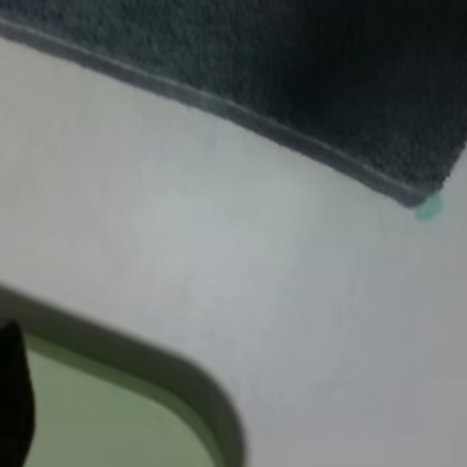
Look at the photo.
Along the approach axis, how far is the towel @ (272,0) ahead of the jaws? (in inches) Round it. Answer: About 4in
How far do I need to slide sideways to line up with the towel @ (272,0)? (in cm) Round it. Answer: 1cm to the left
